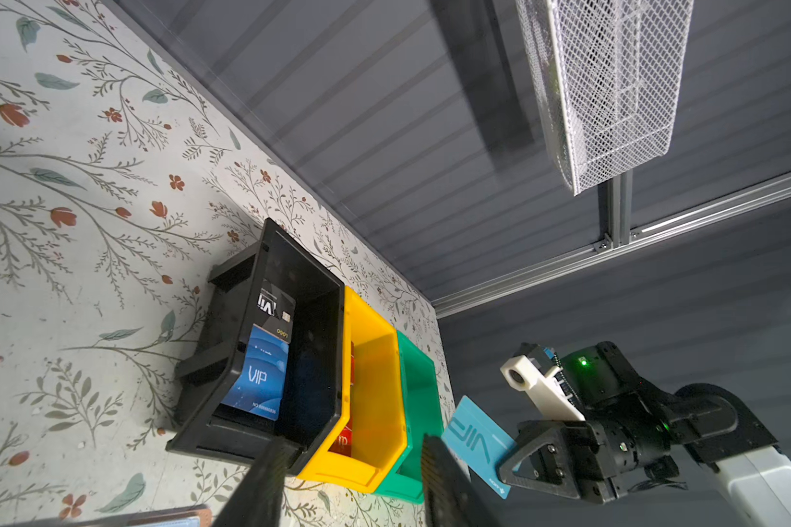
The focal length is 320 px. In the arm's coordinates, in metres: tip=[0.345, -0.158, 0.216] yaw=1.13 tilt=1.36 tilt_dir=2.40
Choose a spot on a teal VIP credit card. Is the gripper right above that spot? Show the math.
Teal VIP credit card: at (473, 444)
Going straight down, the gripper lands at: (65, 515)
Gap right in the image: about 0.285 m
Gap up in the image: about 0.075 m
Image right, in the arm's axes = (cos(yaw), sin(yaw)) = (cos(1.13), sin(1.13)) = (0.427, 0.904)
Image up, in the arm's axes = (-sin(yaw), cos(yaw)) = (-0.904, 0.427)
Move = gap right * image right + gap up * image up = 0.285 * (0.427, 0.904) + 0.075 * (-0.904, 0.427) = (0.054, 0.290) m
Target = tip + move = (0.345, -0.158) + (0.054, 0.290) = (0.399, 0.132) m
Length of the move = sqrt(0.054^2 + 0.290^2) = 0.295 m
Lined up (within 0.02 m)? 0.295 >= 0.02, so no
